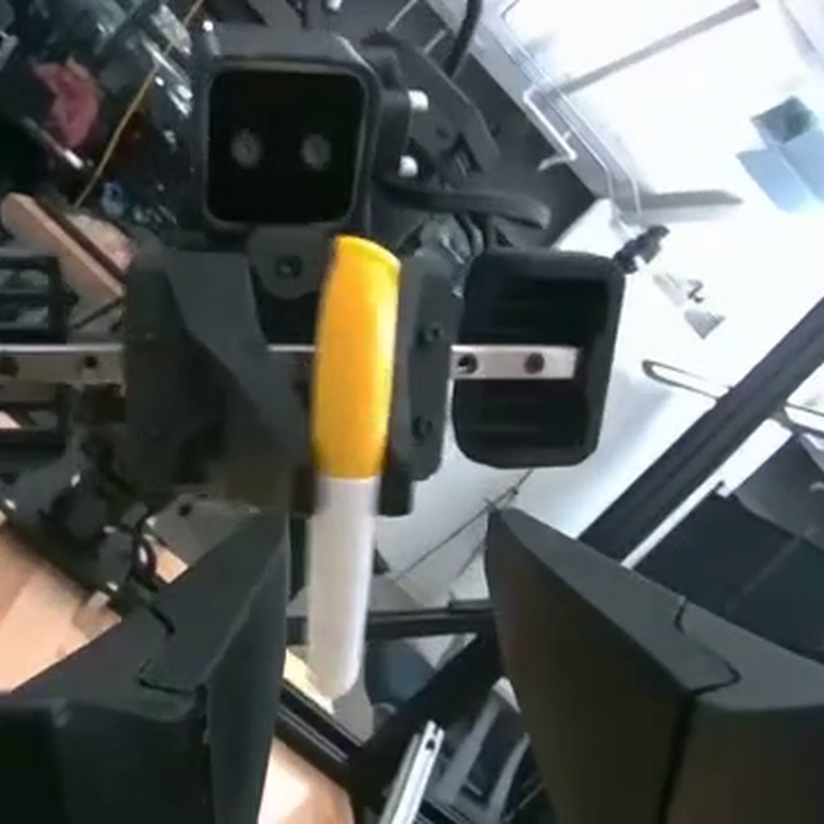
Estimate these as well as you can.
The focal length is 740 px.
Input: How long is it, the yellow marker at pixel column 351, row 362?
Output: 8.2 cm
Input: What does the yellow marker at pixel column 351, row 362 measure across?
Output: 1.0 cm
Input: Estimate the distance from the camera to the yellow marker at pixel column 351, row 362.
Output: 11.6 cm
